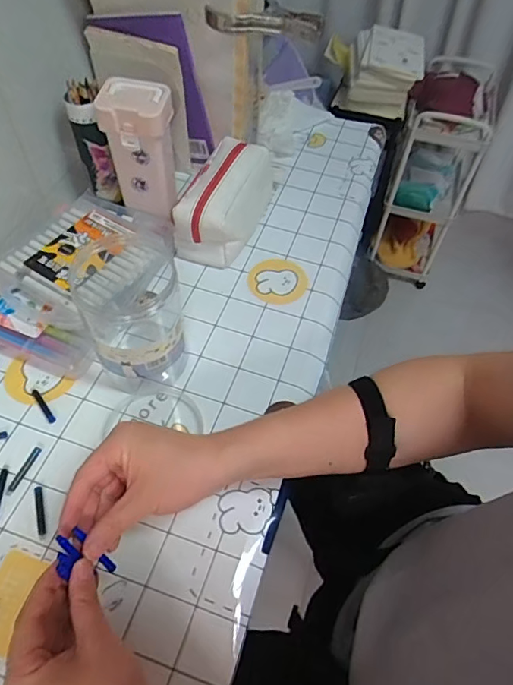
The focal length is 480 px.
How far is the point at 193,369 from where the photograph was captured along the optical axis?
560mm

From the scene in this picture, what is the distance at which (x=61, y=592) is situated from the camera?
36.2cm

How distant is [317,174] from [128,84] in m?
0.341

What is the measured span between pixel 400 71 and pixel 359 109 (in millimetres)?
141

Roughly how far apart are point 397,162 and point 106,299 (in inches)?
47.86

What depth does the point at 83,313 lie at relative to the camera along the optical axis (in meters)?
0.541

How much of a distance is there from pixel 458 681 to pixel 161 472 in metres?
0.251

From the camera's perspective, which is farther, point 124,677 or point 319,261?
point 319,261

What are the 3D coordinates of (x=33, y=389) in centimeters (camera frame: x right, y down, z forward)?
(-25.1, 5.2, 53.4)

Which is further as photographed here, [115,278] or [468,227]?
[468,227]

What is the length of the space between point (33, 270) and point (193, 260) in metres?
0.202

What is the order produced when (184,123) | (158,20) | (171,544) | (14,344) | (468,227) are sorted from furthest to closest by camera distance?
(468,227)
(184,123)
(158,20)
(14,344)
(171,544)

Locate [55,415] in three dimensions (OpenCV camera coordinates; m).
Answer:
(-0.218, 0.079, 0.516)

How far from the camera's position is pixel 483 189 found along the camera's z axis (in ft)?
5.885

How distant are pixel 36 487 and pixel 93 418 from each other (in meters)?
0.089

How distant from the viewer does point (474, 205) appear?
1806mm

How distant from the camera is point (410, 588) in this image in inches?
15.81

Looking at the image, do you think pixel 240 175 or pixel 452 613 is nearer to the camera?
pixel 452 613

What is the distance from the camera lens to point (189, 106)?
2.222 feet

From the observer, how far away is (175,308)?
0.610 metres

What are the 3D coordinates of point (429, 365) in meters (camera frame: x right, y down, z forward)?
(0.163, 0.022, 0.447)

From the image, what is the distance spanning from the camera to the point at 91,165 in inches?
25.78

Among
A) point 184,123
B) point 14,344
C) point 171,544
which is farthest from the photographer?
point 184,123
